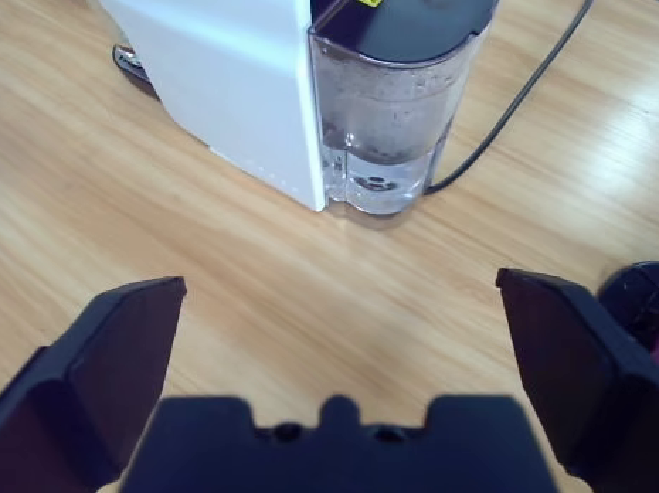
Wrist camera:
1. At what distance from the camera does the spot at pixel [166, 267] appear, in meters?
~0.354 meters
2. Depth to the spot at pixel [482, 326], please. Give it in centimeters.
~31.8 centimeters
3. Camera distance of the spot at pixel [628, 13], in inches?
~18.0 inches
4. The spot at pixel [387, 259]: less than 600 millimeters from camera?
Yes
